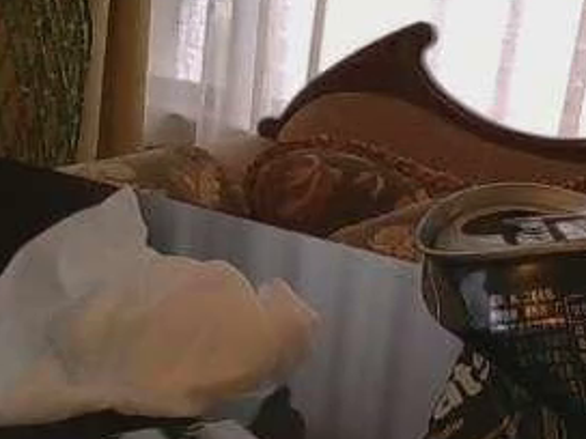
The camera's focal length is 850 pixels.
Query: Can you tell if the spot at pixel (164,310) is more than 0.1 metres away from the camera?
(A) No (B) Yes
Result: (B) Yes
Query: Can you tell if the spot at pixel (61,54) is more than 1 metre away from the camera?
(A) No (B) Yes
Result: (B) Yes
Query: Can you tell if the spot at pixel (330,192) is more than 0.8 metres away from the camera?
(A) No (B) Yes
Result: (B) Yes
Query: Can you tell if the spot at pixel (104,140) is more than 2 metres away from the camera?
(A) Yes (B) No
Result: (A) Yes
Query: Can you tell if the spot at pixel (160,78) is more than 6 metres away from the camera?
(A) No (B) Yes
Result: (A) No
Query: Can you tell if the spot at pixel (375,306) is more than 0.3 metres away from the camera?
(A) No (B) Yes
Result: (B) Yes
Query: Tell me how far into the scene the spot at pixel (341,65) sits, measured from the camera.
(A) 1.79 metres (B) 2.59 metres (C) 1.24 metres (D) 3.75 metres
Result: (A) 1.79 metres
Query: What distance separates the spot at pixel (104,140) from the spot at pixel (61,54)?
(A) 0.69 metres (B) 0.48 metres
Result: (A) 0.69 metres
